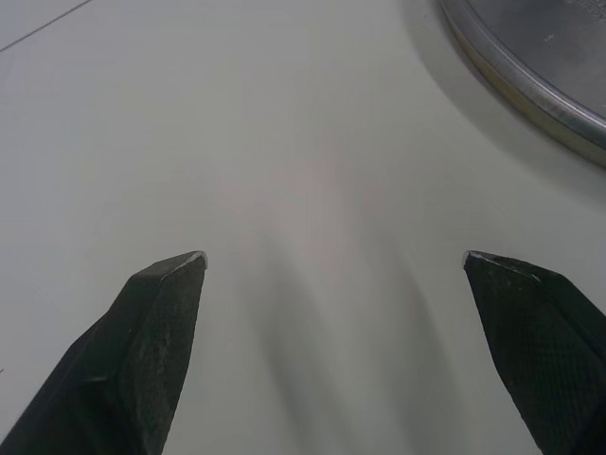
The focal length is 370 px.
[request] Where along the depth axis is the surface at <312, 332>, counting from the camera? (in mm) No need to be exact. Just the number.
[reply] 140
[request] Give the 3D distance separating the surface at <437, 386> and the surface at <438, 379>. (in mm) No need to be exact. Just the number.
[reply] 2
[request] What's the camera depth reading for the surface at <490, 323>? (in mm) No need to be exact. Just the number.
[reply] 87
